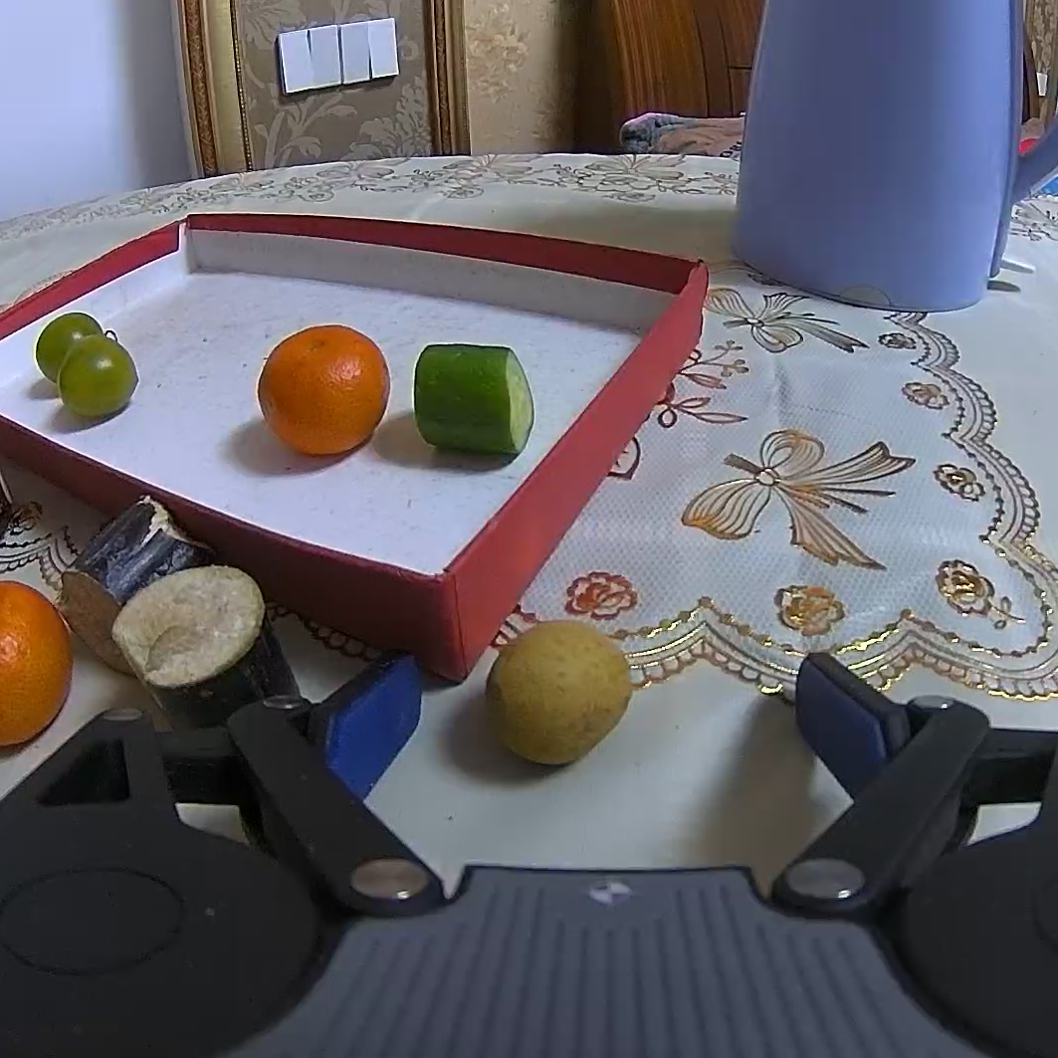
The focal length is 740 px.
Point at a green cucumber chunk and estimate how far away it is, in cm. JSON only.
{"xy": [470, 391], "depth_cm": 21.3}
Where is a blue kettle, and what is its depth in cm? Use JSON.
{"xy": [885, 171], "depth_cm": 31.0}
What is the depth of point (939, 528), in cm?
20.4
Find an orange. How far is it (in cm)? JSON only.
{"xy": [326, 377], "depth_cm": 21.3}
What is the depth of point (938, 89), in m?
0.285
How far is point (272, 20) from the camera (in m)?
0.774
